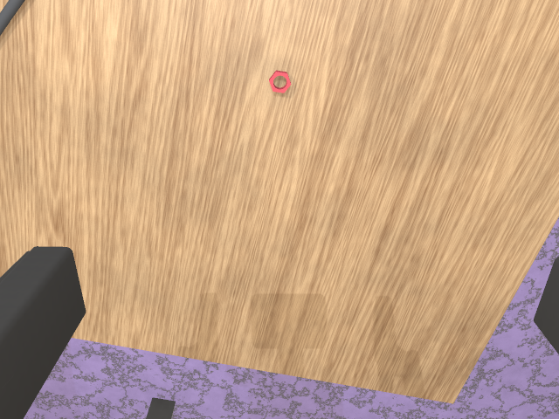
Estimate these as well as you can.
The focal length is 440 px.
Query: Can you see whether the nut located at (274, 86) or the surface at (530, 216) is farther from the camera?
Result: the surface at (530, 216)
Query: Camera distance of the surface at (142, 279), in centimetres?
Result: 36.6 centimetres
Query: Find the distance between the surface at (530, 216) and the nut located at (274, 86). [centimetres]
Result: 22.1 centimetres
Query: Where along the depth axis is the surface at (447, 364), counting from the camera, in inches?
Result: 16.1 inches
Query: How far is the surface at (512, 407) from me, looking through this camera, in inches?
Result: 68.4 inches
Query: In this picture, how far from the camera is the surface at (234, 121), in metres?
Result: 0.310 metres
